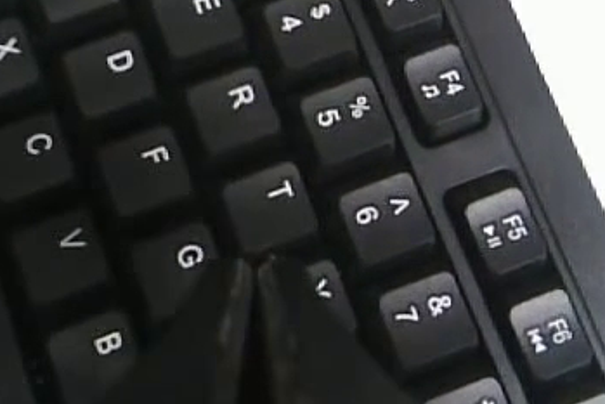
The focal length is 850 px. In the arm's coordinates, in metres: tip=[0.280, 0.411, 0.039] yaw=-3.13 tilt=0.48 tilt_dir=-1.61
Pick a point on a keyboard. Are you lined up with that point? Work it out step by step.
Keyboard: pixel (91, 77)
Spot straight below the gripper: (243, 339)
Error right in the image ~ -0.028 m
Error up in the image ~ 0.046 m
Image right, in the arm's axes = (cos(yaw), sin(yaw)) = (cos(-3.13), sin(-3.13)) = (-1.000, -0.012)
Image up, in the arm's axes = (-sin(yaw), cos(yaw)) = (0.012, -1.000)
Move = error right * image right + error up * image up = -0.028 * (-1.000, -0.012) + 0.046 * (0.012, -1.000) = (0.029, -0.046) m
New position = tip + move = (0.280, 0.411) + (0.029, -0.046) = (0.309, 0.365) m
Distance to move = sqrt(0.029**2 + (-0.046)**2) = 0.054 m
Lined up (within 0.02 m)? 0.054 >= 0.02, so no
